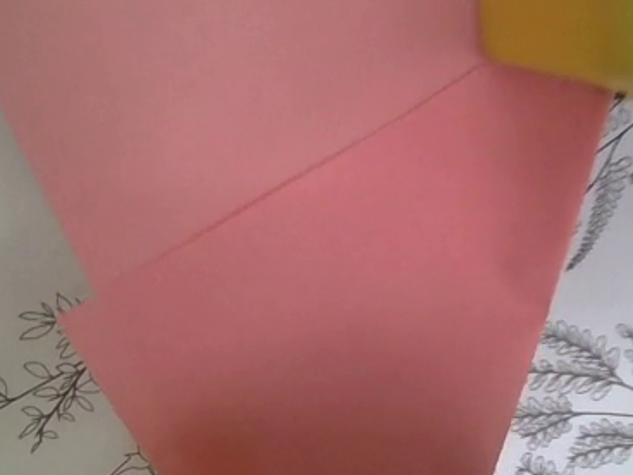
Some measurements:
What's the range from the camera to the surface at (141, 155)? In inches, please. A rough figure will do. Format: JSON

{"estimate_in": 6}

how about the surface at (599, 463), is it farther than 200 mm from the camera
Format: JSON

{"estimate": false}

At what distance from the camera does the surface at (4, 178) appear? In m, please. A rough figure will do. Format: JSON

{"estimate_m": 0.14}

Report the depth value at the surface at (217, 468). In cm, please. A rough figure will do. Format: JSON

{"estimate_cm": 14}

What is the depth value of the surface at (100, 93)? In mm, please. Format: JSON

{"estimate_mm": 140}

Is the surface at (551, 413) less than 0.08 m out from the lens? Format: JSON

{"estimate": false}

